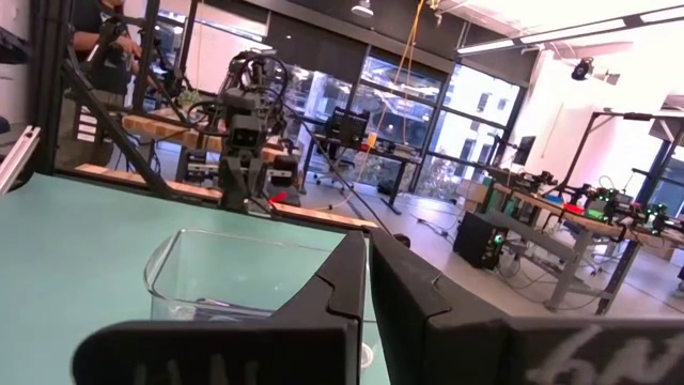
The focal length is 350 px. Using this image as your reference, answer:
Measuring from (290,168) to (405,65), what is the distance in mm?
3939

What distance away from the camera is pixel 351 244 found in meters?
0.09

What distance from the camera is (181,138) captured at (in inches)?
60.30

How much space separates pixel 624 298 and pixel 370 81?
135.24 inches

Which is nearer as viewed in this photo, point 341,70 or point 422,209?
point 341,70

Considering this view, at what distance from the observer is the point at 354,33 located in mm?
3971

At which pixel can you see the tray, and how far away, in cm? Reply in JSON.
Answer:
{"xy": [203, 267], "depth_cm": 40.8}

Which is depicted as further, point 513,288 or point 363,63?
point 363,63

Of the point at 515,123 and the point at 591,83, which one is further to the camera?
the point at 515,123

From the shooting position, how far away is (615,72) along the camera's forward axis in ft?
12.34

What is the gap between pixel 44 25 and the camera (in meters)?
0.56

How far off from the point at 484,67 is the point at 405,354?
5.01 meters

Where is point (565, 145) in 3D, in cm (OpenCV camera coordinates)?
(253.3, -46.6, 379.9)

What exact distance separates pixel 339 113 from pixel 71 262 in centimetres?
349.6

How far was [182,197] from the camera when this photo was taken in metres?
0.69

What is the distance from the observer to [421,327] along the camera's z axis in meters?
0.06

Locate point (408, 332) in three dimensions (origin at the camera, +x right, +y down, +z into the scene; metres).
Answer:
(0.013, 0.027, 0.064)

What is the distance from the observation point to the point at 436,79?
434.8 centimetres

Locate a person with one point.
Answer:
[107,43]
